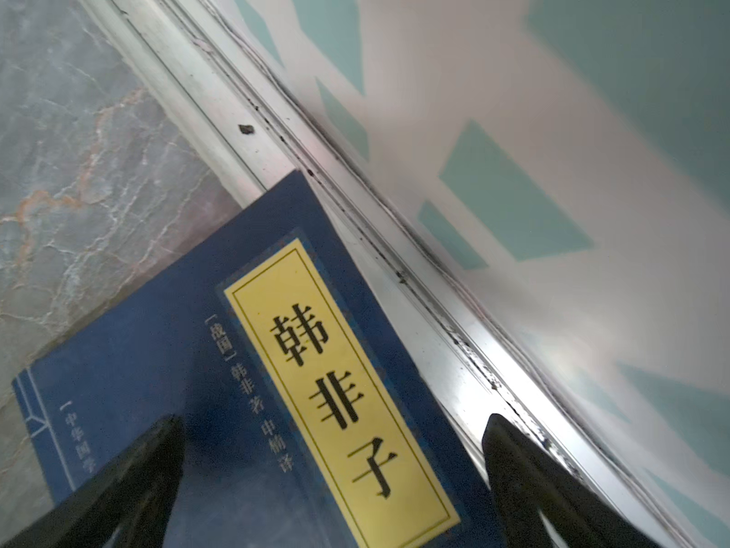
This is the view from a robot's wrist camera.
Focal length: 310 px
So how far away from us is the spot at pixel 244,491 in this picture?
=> 8.7 centimetres.
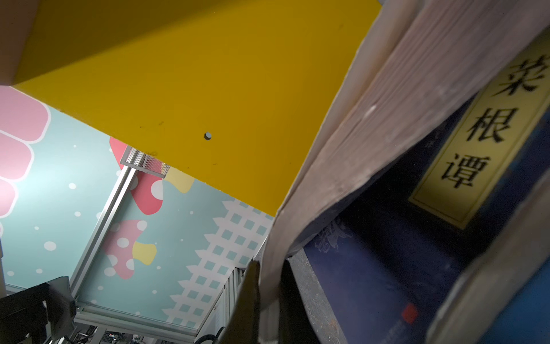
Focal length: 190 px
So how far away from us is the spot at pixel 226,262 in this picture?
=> 66.8 centimetres.
